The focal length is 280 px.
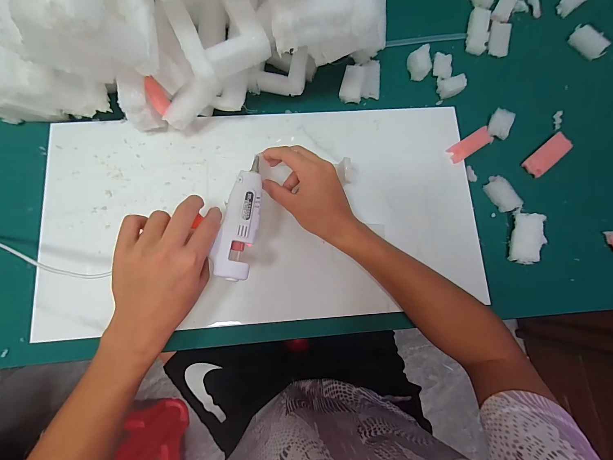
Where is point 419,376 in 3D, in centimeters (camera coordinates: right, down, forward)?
(41.4, 53.3, 101.8)

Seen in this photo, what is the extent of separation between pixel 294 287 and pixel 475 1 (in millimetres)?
553

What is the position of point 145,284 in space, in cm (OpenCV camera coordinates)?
(-14.1, 4.7, 24.4)

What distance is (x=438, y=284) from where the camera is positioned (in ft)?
1.073

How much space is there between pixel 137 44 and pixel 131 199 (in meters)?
0.207

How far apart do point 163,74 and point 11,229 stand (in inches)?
11.55

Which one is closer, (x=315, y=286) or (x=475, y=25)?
(x=315, y=286)

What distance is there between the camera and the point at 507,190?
15.68 inches

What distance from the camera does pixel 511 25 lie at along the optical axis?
1.472ft

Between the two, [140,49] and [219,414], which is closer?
[140,49]

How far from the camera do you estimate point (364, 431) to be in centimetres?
33.7

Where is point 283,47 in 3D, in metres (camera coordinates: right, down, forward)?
(-0.022, -0.175, 0.268)

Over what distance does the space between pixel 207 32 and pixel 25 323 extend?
43.2 cm

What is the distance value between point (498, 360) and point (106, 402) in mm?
383

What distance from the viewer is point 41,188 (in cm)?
38.4

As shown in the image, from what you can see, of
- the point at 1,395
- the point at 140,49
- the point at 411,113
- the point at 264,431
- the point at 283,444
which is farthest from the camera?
the point at 1,395

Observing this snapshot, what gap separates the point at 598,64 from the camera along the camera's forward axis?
0.448 m

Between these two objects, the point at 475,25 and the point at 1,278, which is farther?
the point at 475,25

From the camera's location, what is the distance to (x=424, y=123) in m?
0.428

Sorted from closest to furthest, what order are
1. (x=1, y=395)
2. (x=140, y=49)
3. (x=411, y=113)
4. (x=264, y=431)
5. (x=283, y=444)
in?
(x=140, y=49) < (x=283, y=444) < (x=264, y=431) < (x=411, y=113) < (x=1, y=395)

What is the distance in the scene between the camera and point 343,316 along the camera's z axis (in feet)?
1.256

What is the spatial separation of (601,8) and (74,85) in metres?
0.787

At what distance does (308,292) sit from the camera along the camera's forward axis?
38.5cm
